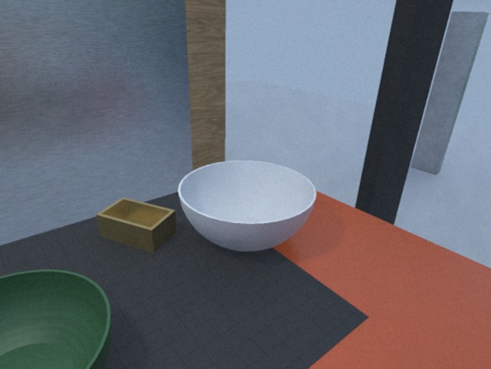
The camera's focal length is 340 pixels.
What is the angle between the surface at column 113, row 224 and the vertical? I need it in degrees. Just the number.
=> 0
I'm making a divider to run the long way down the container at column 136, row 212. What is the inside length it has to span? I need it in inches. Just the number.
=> 3.3
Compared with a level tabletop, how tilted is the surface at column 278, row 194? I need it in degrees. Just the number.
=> 60
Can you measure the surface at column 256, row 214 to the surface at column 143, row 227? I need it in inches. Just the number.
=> 7.2
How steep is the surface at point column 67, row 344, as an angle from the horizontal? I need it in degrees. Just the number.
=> 31
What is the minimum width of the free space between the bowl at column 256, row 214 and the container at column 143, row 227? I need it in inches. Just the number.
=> 0.7
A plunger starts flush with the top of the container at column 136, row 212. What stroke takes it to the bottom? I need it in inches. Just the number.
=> 1.3
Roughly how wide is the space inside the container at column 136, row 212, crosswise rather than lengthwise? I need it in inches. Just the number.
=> 1.8
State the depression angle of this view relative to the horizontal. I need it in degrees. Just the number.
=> 26
